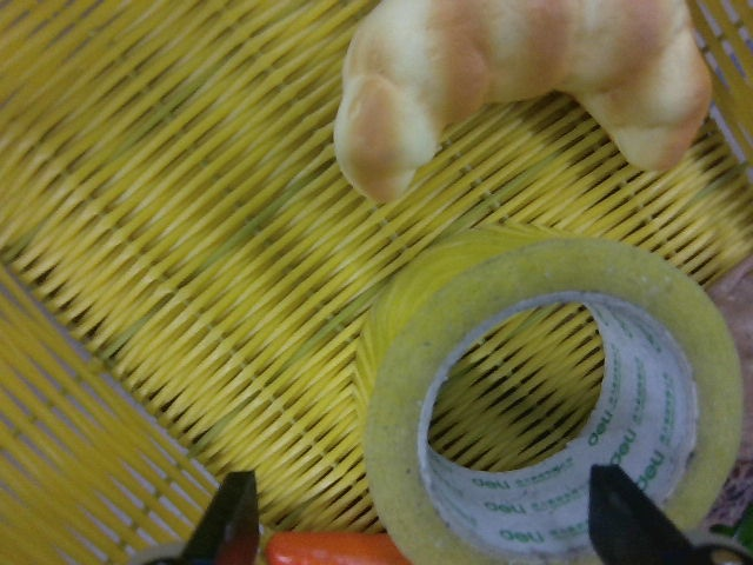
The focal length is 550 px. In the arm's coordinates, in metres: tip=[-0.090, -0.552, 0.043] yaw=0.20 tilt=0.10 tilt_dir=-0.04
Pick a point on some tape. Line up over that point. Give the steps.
Tape: pixel (665, 417)
Where the gripper would land: (419, 480)
Error right in the picture ~ 0.077 m
Error up in the picture ~ 0.014 m
Picture right, in the arm's axes = (cos(yaw), sin(yaw)) = (cos(0.20), sin(0.20)) = (0.980, 0.199)
Picture up, in the arm's axes = (-sin(yaw), cos(yaw)) = (-0.199, 0.980)
Move = error right * picture right + error up * picture up = 0.077 * (0.980, 0.199) + 0.014 * (-0.199, 0.980) = (0.073, 0.029) m
New position = tip + move = (-0.090, -0.552) + (0.073, 0.029) = (-0.017, -0.523) m
Length of the move = sqrt(0.073**2 + 0.029**2) = 0.079 m
Already lined up (within 0.02 m)? 0.079 >= 0.02, so no
